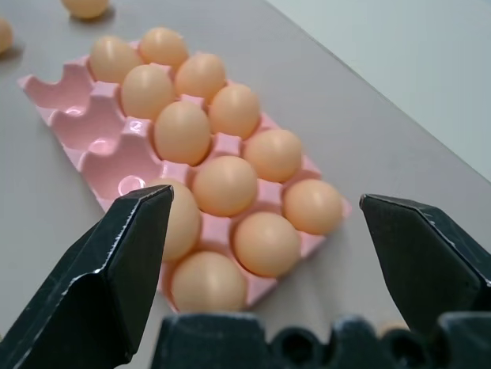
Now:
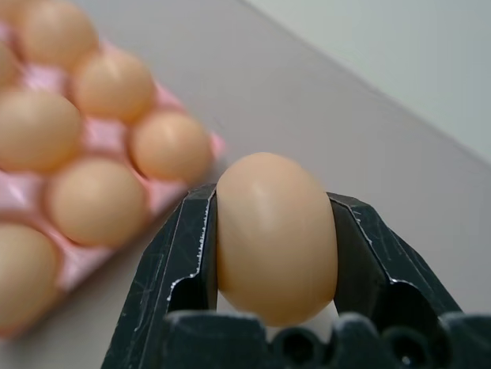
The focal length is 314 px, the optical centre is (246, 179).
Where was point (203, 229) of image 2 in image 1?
on the gripper
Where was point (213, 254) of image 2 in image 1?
on the gripper
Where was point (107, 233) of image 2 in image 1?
[276, 269]
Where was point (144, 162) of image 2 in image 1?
[295, 217]
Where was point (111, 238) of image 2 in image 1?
[277, 273]
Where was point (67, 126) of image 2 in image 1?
[250, 186]
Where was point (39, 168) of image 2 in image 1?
[229, 214]
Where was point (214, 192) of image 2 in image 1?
on the gripper
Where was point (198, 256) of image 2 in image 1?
on the gripper
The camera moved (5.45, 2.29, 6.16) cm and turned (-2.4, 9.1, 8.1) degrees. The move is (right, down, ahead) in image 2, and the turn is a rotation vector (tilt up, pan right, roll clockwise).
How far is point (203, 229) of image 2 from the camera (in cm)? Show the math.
Same point in image 1: it moves with the camera, so can't triangulate
Estimated depth ~ 6.8 cm
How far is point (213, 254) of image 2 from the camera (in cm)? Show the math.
Same point in image 1: it moves with the camera, so can't triangulate
Estimated depth ~ 7.2 cm
